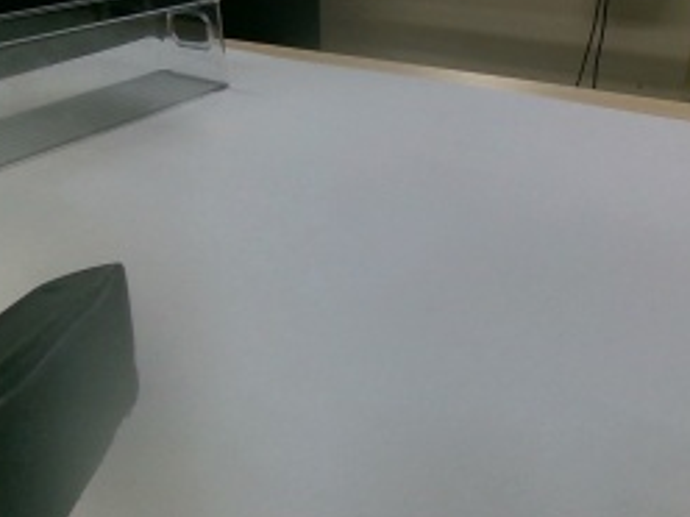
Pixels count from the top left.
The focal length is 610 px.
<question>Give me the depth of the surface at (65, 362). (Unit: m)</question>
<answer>About 0.073 m</answer>
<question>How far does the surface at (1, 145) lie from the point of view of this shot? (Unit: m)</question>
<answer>About 0.384 m</answer>
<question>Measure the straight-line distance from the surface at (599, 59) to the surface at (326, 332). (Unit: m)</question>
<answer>About 1.476 m</answer>
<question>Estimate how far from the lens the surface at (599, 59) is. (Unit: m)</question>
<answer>About 1.459 m</answer>
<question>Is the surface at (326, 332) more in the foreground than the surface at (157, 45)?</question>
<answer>Yes</answer>
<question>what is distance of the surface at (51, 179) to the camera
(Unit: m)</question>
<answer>About 0.371 m</answer>
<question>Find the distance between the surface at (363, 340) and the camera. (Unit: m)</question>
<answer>About 0.230 m</answer>
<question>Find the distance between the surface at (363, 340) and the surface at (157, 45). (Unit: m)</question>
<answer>About 0.322 m</answer>
